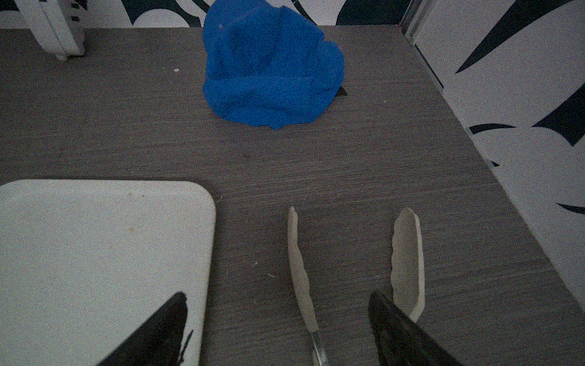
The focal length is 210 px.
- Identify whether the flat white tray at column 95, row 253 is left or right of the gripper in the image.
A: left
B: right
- A
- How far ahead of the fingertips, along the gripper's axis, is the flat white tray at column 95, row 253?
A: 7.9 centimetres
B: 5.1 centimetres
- A
